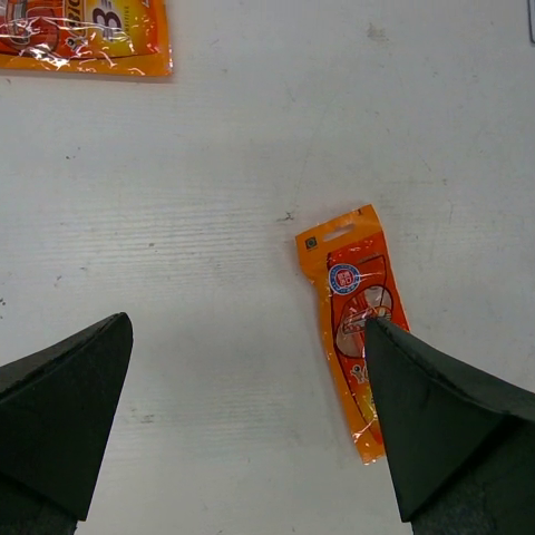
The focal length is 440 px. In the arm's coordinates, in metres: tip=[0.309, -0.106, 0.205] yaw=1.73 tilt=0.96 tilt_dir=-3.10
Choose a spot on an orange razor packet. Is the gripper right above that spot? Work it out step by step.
Orange razor packet: pixel (344, 261)
Spot straight below the gripper: (222, 309)
Offset right in the image: about 0.089 m
Offset up in the image: about 0.036 m
Image right, in the arm's axes = (cos(yaw), sin(yaw)) = (cos(1.73), sin(1.73)) = (-0.159, 0.987)
Image up, in the arm's axes = (-sin(yaw), cos(yaw)) = (-0.987, -0.159)
Move = offset right * image right + offset up * image up = 0.089 * (-0.159, 0.987) + 0.036 * (-0.987, -0.159) = (-0.050, 0.082) m
Target = tip + move = (0.309, -0.106) + (-0.050, 0.082) = (0.259, -0.024) m
Length of the move = sqrt((-0.050)^2 + 0.082^2) = 0.096 m
Lined up (within 0.02 m)? 0.096 >= 0.02, so no
